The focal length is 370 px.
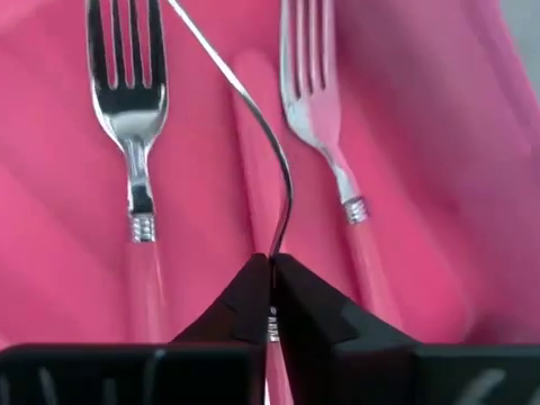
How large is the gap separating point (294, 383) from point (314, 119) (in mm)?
104

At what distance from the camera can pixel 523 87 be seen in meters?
0.133

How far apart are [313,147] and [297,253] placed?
0.152ft

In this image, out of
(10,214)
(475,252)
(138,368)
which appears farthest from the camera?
(475,252)

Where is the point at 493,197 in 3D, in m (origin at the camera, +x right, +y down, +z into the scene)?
(0.090, -0.002, 0.155)

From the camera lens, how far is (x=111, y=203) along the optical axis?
136 mm

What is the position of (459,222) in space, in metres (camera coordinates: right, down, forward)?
(0.084, 0.009, 0.169)

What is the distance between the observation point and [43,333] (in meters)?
0.131

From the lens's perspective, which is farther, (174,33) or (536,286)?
(536,286)

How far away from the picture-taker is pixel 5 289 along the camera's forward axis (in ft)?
0.411

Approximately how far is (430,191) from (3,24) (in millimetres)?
180

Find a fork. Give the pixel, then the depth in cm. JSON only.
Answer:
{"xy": [289, 194], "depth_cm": 15.4}

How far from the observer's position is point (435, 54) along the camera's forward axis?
13.8 cm

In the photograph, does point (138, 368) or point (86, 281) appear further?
point (86, 281)

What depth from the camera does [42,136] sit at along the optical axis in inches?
4.95

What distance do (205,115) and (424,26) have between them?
86 mm

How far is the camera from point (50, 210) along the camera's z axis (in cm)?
12.9

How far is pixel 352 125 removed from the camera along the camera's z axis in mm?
163
